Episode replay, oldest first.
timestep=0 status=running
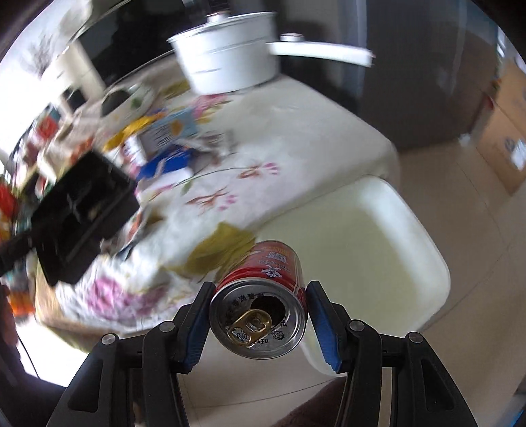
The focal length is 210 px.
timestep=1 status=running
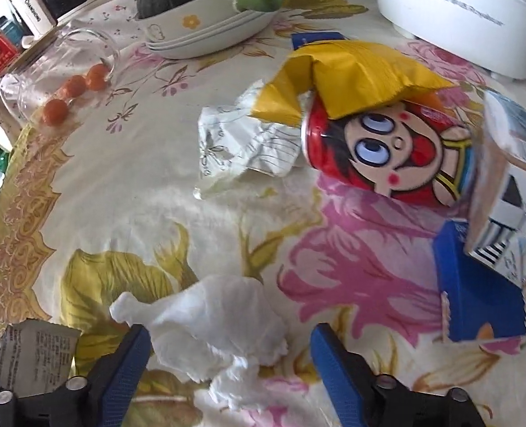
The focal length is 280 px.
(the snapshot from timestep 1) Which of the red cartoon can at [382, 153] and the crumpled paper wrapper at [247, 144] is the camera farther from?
the crumpled paper wrapper
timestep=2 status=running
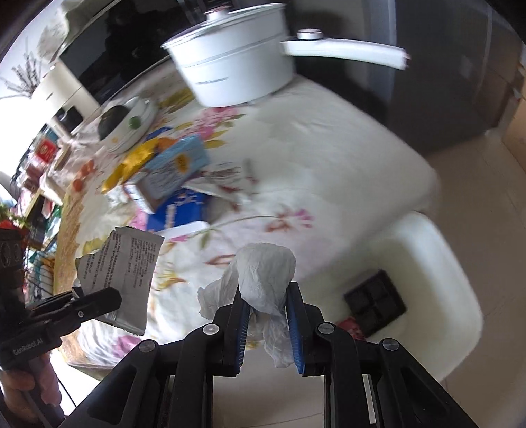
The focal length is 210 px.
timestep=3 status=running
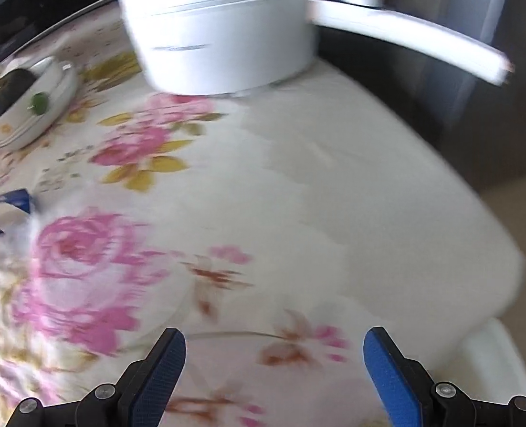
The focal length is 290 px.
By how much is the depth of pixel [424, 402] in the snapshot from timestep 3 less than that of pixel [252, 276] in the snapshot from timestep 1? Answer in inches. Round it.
3 in
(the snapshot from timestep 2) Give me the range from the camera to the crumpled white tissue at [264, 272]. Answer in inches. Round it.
roughly 4 in
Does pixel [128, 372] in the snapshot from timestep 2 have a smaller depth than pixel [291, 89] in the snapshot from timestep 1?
yes
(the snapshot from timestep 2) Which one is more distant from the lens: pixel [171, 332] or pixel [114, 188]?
pixel [114, 188]
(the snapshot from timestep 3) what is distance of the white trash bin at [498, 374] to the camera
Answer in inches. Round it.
roughly 7 in
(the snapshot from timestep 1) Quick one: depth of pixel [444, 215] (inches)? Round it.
roughly 5 in
